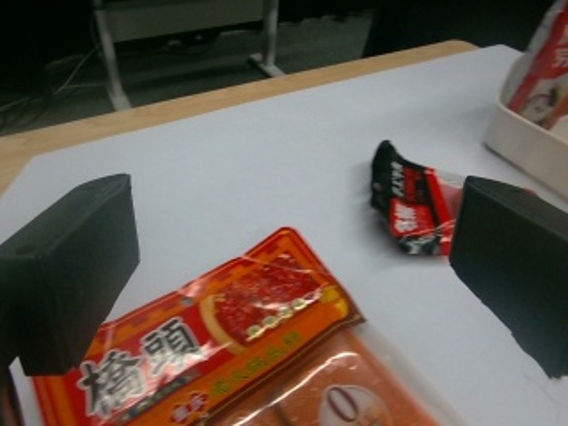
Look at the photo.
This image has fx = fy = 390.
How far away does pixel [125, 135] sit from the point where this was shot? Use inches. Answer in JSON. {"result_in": 15.0}
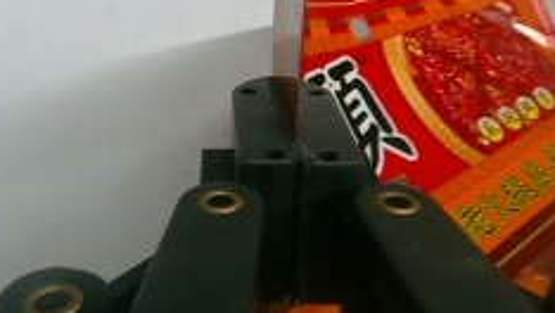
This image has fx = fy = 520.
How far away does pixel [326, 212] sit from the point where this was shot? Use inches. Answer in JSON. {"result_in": 3.4}
